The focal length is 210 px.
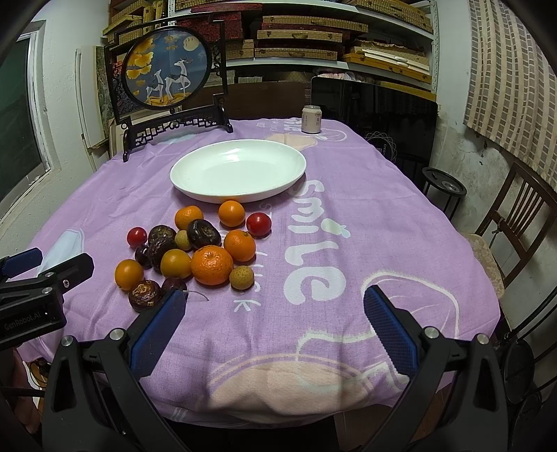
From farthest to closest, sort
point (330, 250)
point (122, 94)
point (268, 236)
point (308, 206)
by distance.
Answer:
point (122, 94)
point (308, 206)
point (268, 236)
point (330, 250)

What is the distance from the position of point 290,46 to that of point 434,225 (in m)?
1.393

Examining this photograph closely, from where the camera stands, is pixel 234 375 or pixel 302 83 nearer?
pixel 234 375

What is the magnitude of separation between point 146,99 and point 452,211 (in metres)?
1.830

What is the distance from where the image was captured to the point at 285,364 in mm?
148

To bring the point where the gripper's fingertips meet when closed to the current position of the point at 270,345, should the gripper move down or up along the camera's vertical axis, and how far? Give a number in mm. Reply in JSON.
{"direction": "down", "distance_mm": 64}

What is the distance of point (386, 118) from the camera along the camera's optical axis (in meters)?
1.144

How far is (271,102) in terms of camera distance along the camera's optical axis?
3.931 ft

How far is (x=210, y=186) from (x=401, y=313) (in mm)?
353

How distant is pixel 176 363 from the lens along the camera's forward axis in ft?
0.466

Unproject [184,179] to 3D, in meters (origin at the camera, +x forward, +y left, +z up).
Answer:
(0.373, 0.174, 0.090)

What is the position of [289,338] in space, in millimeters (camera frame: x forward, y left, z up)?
(167, -11, -96)

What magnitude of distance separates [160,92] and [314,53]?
1.019 m

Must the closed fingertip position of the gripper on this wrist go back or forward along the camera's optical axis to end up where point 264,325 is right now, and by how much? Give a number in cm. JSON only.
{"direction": "forward", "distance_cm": 4.9}

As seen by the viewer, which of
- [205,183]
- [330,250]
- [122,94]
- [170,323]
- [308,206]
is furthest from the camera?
[122,94]

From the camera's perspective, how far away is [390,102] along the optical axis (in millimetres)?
1080

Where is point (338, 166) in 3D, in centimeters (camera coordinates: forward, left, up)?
(43.1, -13.3, 12.9)

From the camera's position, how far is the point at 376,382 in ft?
0.420

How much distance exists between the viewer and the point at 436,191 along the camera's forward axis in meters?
1.286

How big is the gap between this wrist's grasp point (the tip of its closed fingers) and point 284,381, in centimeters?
8.7

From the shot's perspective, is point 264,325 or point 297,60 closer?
point 264,325

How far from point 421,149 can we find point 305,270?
1.573 meters

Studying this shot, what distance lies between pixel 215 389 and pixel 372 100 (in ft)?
4.896

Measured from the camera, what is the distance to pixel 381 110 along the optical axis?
3.674ft

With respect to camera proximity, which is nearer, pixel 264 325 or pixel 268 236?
pixel 264 325

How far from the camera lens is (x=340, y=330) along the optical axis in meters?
0.169

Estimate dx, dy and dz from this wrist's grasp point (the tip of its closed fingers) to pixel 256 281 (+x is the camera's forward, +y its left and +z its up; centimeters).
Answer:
(9.2, 2.2, -2.2)
